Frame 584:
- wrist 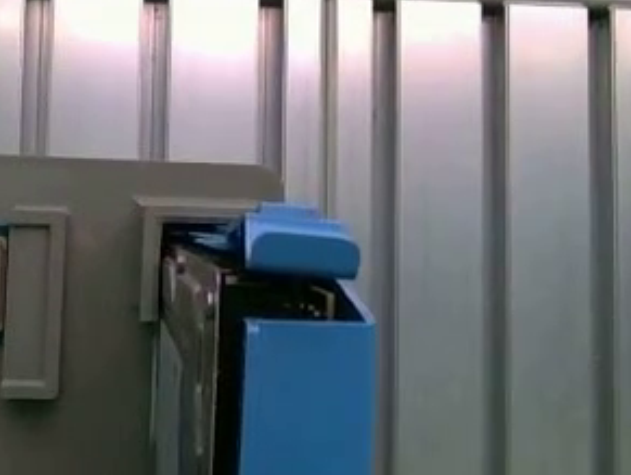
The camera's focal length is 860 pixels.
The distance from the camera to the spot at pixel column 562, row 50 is 31.4 cm.
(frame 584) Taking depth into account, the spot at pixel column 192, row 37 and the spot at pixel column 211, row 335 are 17.1 cm apart.
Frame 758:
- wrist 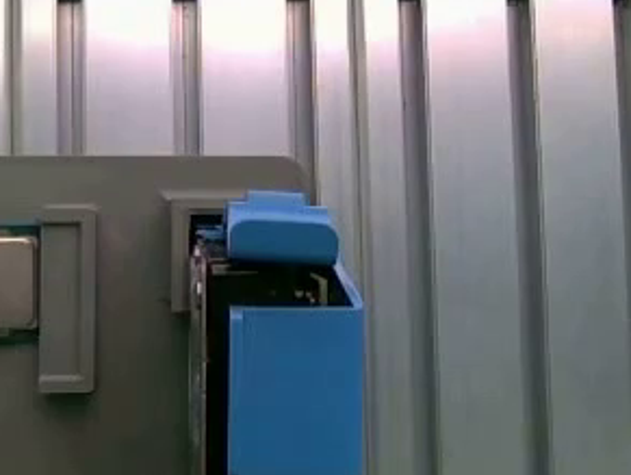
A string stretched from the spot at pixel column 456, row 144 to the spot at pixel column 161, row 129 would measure 10.4 cm.
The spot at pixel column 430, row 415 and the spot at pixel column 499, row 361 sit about 3.1 cm from each other.
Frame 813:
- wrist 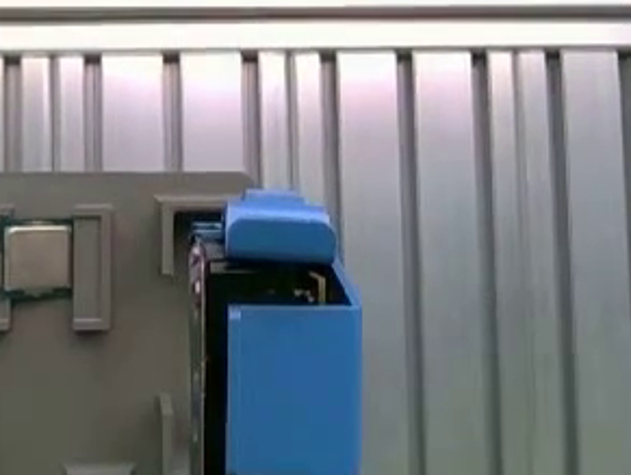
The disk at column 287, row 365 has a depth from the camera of 12.8 cm.
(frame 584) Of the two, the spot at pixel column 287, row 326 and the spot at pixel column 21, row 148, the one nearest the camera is the spot at pixel column 287, row 326.
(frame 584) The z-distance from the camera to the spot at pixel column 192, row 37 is 28.5 cm.
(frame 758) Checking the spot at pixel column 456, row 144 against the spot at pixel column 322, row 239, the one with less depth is the spot at pixel column 322, row 239.
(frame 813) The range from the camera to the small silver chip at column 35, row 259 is 39.3 cm.
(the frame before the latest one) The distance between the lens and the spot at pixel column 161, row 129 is 28.6 cm.
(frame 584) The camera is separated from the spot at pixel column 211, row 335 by 13.7 cm.
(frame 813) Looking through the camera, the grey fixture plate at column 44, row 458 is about 40.6 cm away.
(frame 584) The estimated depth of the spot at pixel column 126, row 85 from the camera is 28.0 cm.
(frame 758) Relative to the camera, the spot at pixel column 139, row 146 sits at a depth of 28.5 cm.
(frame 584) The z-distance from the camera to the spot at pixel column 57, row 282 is 26.4 cm.
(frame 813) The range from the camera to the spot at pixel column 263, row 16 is 43.0 cm.
